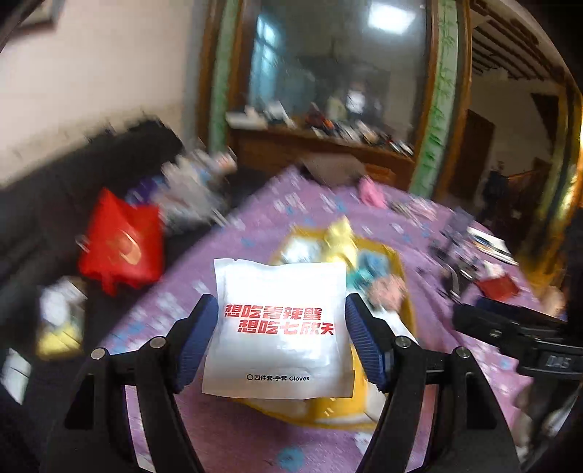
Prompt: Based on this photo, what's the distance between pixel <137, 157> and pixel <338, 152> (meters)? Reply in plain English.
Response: distance from pixel <137, 157> to pixel <338, 152> is roughly 1.141 metres

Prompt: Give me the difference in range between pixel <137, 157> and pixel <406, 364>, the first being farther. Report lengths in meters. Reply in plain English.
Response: Measured from the camera, pixel <137, 157> sits behind pixel <406, 364> by 0.919 metres.

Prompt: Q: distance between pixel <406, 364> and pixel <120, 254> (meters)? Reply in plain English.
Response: Straight-line distance, pixel <406, 364> to pixel <120, 254>: 0.756 metres.

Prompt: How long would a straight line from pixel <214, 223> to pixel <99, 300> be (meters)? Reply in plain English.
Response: Between pixel <214, 223> and pixel <99, 300>, the distance is 0.636 metres.

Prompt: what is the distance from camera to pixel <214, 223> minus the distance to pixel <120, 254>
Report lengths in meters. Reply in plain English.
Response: Compared with pixel <120, 254>, pixel <214, 223> is farther from the lens by 0.461 metres.

